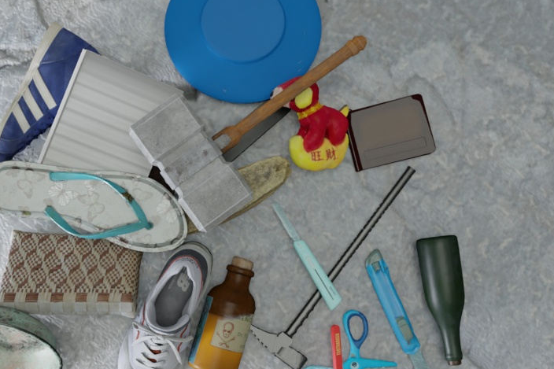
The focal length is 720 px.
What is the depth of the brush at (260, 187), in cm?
99.4
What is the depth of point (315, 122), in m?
0.962
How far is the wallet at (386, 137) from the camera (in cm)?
102.0
